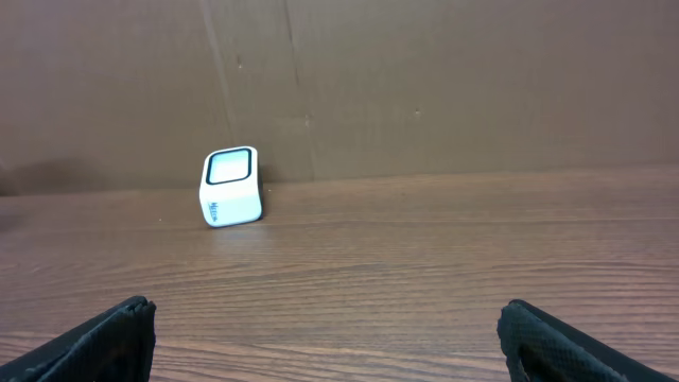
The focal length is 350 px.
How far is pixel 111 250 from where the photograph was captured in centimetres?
51.4

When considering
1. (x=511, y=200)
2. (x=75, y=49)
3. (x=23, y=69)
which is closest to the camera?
(x=511, y=200)

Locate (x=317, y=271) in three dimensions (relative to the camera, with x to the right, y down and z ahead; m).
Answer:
(-0.022, 0.097, 0.408)

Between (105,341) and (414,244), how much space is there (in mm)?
389

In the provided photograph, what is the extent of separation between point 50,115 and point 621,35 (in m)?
1.03

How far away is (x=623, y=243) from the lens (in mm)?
383

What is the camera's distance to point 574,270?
13.98 inches

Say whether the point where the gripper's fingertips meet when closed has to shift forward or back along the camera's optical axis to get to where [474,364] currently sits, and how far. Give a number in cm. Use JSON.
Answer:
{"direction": "forward", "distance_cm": 17.9}

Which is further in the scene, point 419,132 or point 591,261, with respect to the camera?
point 419,132

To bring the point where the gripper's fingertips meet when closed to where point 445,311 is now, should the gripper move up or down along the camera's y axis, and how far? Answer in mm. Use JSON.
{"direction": "down", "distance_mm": 82}

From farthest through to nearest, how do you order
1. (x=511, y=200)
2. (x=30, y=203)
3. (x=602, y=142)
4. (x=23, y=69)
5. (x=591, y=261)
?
(x=30, y=203) > (x=23, y=69) > (x=602, y=142) > (x=511, y=200) > (x=591, y=261)

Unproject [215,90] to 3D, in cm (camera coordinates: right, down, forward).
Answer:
(-21.8, -17.9, 62.1)

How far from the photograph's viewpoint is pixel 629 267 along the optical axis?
1.144ft

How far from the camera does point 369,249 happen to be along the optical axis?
1.428 feet

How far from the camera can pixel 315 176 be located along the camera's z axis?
659 millimetres

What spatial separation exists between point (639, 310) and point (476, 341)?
0.488 ft

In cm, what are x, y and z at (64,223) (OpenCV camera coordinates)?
(-50.5, 6.3, 63.1)

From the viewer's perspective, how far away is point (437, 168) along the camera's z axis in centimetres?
60.9

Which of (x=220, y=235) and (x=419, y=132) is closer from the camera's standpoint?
(x=220, y=235)

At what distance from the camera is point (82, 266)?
484 mm

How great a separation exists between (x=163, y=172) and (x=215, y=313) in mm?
459

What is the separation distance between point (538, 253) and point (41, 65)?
91.2cm

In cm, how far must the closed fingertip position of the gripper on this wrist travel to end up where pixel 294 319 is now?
26.9

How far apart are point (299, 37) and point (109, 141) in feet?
1.54

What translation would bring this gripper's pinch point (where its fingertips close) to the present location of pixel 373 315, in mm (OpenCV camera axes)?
(37, 88, 240)

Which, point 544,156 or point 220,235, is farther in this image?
point 544,156

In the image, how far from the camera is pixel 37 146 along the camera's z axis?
30.05 inches
